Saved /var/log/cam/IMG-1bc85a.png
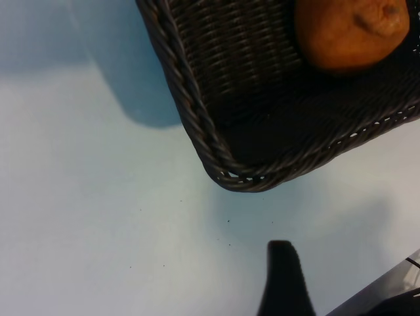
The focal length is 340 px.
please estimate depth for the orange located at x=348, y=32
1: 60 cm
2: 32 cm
2
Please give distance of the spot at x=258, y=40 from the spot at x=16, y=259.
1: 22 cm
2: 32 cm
2
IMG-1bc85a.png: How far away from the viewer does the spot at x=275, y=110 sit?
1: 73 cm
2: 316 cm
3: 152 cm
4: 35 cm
4
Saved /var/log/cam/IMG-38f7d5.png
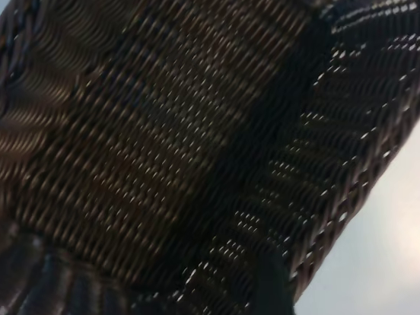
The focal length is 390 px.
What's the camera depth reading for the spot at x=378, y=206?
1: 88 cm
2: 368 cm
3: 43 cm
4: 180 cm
3
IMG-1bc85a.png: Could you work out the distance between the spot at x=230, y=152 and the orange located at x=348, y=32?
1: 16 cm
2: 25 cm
1
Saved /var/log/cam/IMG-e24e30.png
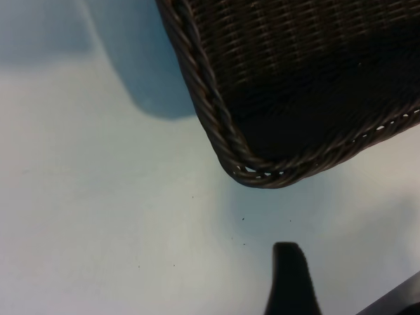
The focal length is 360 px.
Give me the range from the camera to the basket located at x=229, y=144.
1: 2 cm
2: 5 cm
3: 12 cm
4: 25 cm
4
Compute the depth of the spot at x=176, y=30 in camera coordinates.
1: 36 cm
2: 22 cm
2
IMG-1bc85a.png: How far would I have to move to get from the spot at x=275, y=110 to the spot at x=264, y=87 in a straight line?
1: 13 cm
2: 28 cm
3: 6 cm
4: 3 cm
4
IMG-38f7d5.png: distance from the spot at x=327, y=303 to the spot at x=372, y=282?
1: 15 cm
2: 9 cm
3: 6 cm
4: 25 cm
3
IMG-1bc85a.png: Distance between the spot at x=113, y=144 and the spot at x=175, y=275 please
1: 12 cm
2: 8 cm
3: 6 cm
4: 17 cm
4
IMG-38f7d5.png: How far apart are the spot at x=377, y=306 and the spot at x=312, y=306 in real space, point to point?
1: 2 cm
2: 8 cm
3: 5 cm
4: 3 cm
2
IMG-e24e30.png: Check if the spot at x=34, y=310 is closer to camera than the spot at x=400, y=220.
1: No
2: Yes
2
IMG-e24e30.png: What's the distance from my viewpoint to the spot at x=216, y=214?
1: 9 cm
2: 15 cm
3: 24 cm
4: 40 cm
4
